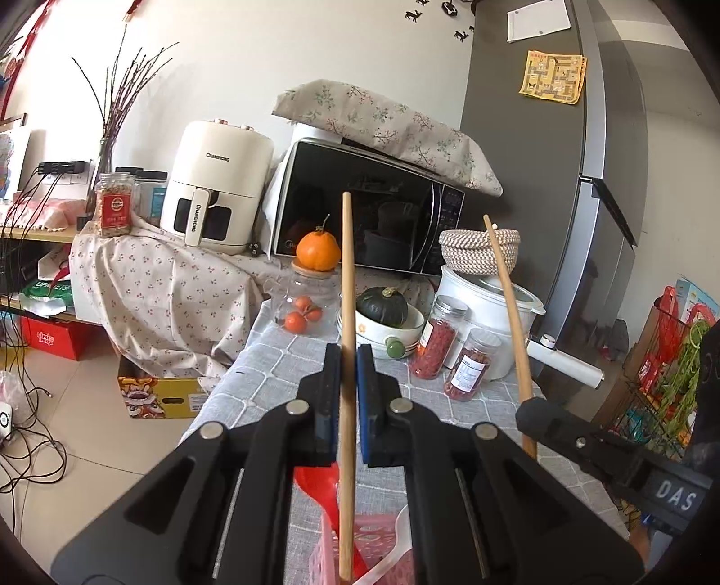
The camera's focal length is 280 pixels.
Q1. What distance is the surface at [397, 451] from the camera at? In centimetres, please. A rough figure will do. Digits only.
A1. 7

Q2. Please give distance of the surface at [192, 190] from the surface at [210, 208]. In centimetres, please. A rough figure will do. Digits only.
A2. 6

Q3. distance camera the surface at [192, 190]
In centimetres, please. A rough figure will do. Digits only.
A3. 49

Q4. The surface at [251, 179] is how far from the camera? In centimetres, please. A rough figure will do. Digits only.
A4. 56

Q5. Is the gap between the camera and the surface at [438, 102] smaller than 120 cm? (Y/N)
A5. Y

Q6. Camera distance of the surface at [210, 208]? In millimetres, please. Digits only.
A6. 519

